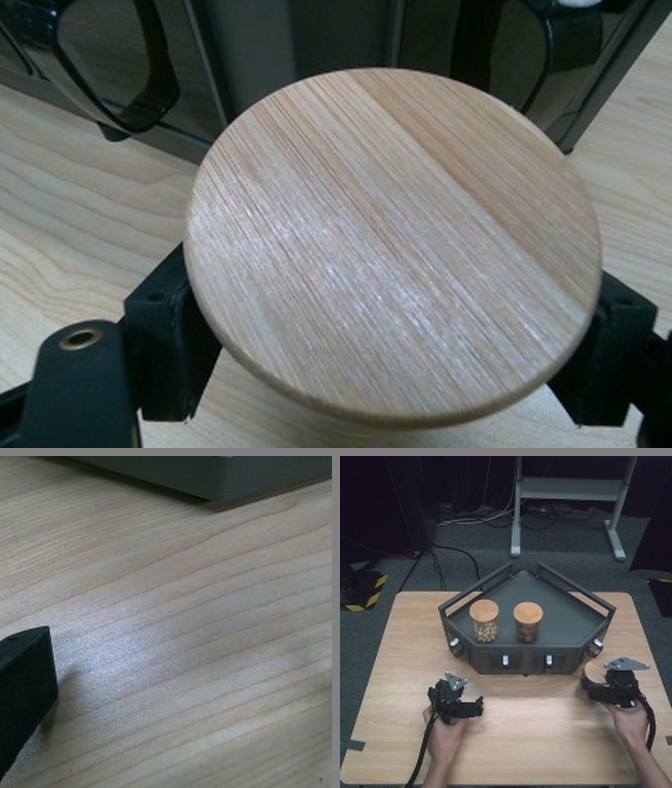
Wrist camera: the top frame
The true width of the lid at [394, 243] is 6.8 cm.
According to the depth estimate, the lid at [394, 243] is 6.6 cm from the camera.
